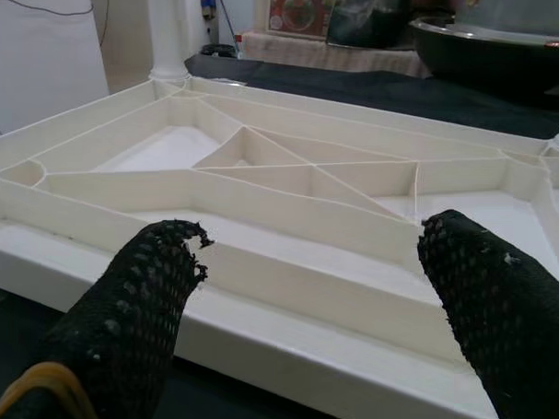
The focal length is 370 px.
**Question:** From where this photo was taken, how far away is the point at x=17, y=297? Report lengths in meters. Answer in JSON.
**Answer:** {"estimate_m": 0.189}

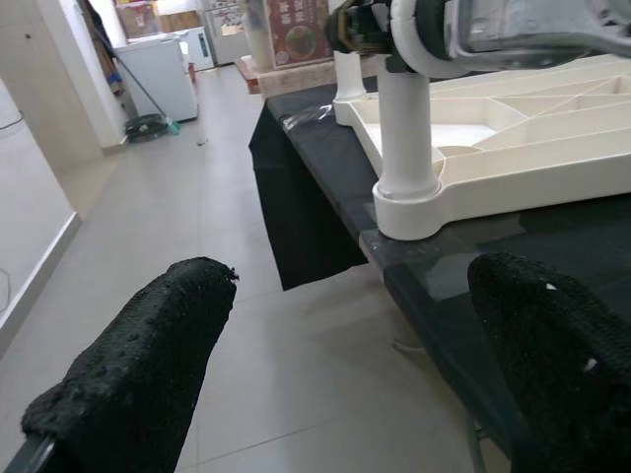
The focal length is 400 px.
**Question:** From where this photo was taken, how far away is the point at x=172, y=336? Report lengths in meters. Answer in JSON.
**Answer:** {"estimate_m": 0.072}

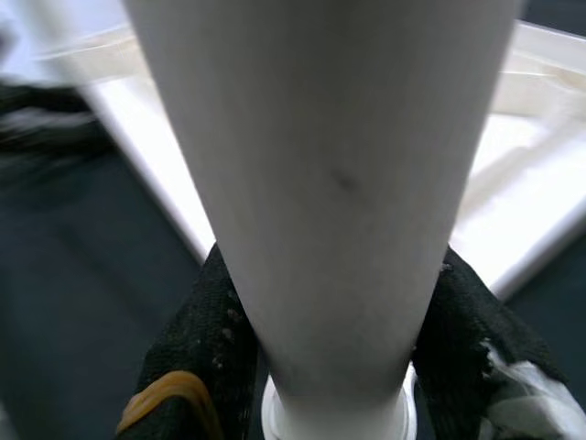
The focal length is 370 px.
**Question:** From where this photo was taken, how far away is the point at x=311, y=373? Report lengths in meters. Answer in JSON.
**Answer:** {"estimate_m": 0.066}

